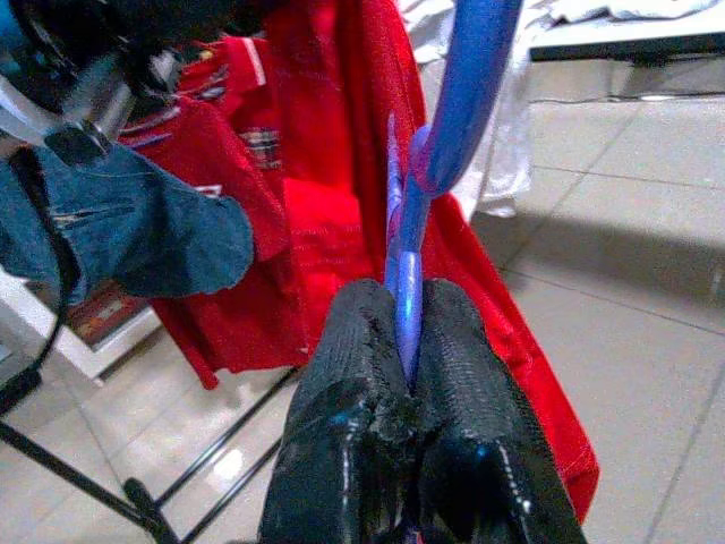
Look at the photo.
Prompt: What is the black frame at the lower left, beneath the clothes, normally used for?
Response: Hanging clothes

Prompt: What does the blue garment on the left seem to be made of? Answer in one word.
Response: Denim

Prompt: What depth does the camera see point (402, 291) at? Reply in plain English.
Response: The camera depth at point (402, 291) is 8.0 centimetres.

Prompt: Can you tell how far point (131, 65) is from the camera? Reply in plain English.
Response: In this image, the depth of point (131, 65) is roughly 17.0 centimetres.

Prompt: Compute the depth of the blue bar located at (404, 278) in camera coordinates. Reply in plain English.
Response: The distance from the camera to the blue bar located at (404, 278) comes out to 8.1 centimetres.

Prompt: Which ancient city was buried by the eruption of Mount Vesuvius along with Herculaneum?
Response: Pompeii

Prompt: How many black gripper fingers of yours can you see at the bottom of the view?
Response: Two

